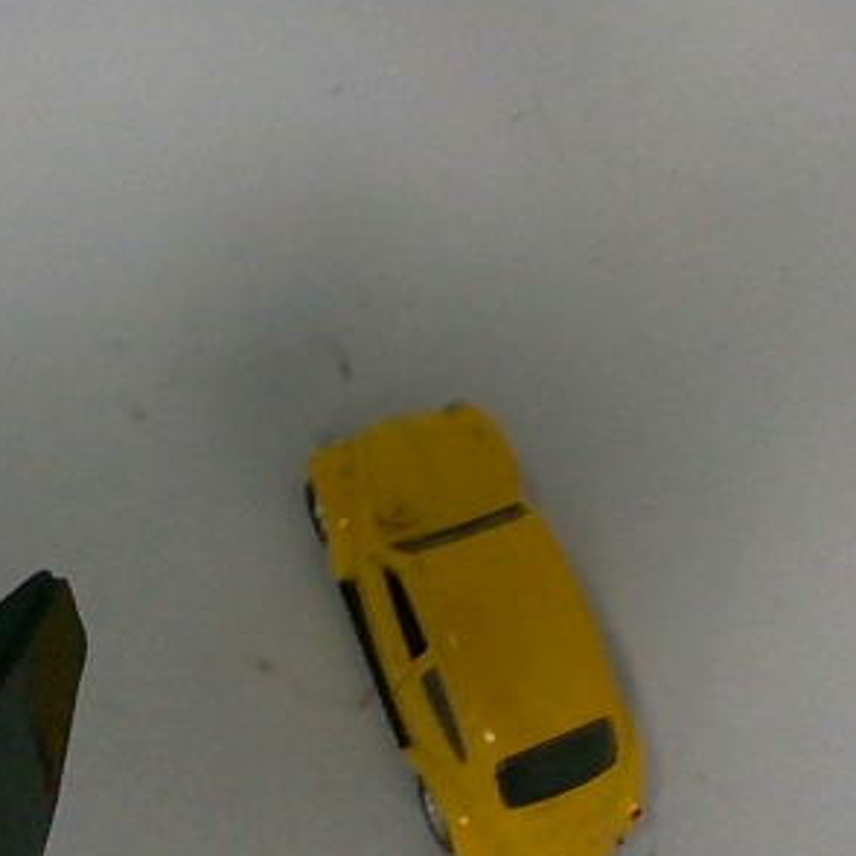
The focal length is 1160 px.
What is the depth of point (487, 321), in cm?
31.4
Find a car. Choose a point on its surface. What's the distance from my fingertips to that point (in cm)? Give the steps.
Where the fingertips would meet: at (494, 583), depth ≈ 10.0 cm
Car: at (481, 644), depth ≈ 22.5 cm
Forward = object depth - fingertip depth = 22.5 - 10.0 = 12.5 cm
Right of the fingertips ≈ 0.7 cm
Down from the fingertips ≈ 4.0 cm
Total distance = √(forward² + right² + down²) = √(12.5² + 0.7² + 4.0²) = 13.1 cm
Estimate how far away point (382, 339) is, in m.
0.302
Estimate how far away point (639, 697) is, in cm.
26.8
